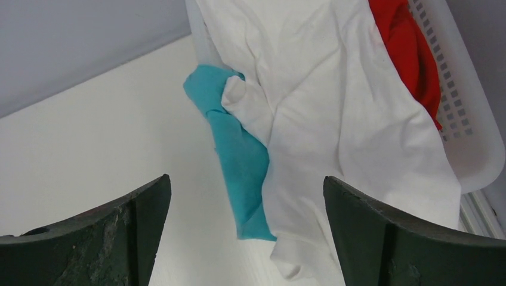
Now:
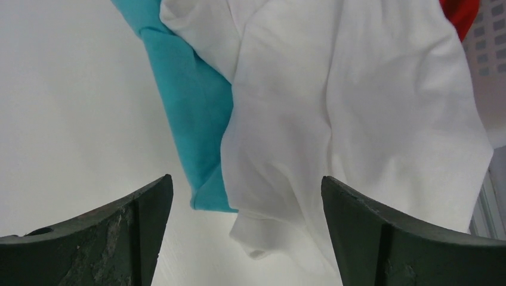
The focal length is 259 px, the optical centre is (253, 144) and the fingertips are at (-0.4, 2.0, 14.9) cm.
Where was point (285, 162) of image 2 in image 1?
[311, 198]
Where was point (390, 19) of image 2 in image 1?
[378, 101]
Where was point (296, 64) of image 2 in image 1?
[314, 132]
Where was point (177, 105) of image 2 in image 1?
[230, 162]
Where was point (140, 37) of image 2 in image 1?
[206, 117]
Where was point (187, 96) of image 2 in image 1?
[237, 155]
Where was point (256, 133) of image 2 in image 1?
[288, 179]
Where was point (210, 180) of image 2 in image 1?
[254, 217]
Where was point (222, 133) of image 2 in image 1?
[262, 182]
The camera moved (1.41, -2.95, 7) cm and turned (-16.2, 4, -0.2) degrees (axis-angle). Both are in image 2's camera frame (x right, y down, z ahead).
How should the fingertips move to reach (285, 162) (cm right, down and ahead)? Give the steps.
In image 1: (311, 198)
Lens distortion: small
With the camera's turn undone = (311, 198) rotated by (16.2, -4, 0.2) degrees = (291, 124)
Parallax in y = 124 − 162 = -38 px
Pixels from centre = 124 − 144 = -20 px
Depth = (focal length × move down − pixels from centre × move ahead) / parallax = (259 × (-2.95) − (-20) × 7) / (-38) = (-764.05 − (-140)) / (-38) = -624.05 / (-38) = 16.4 cm
Right of the camera = (x − centre x) × depth / focal length = (285 − 253) × 16.4 / 259 = 2.0 cm
Down from the camera = (y − centre y) × depth / focal length = (162 − 144) × 16.4 / 259 = 1.1 cm
From the fingertips = (right, down, depth) − fingertips = (2.0, 1.1, 16.4) − (-0.4, 2.0, 14.9) = (2.4, -0.9, 1.5) cm
Between the fingers? no
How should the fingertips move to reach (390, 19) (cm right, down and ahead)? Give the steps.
In image 1: (378, 101)
Lens distortion: small
With the camera's turn undone = (378, 101) rotated by (16.2, -4, 0.2) degrees = (367, 23)
Parallax in x = 367 − 390 = -23 px
Pixels from centre = 367 − 253 = 114 px
Depth = (focal length × move right − pixels from centre × move ahead) / parallax = (259 × 1.41 − 114 × 7) / (-23) = (365.19 − 798) / (-23) = -432.81 / (-23) = 18.8 cm
Right of the camera ≈ 10.1 cm
Down from the camera ≈ -9.2 cm
From the fingertips = (right, down, depth) − fingertips = (10.1, -9.2, 18.8) − (-0.4, 2.0, 14.9) = (10.5, -11.2, 3.9) cm
Between the fingers? no
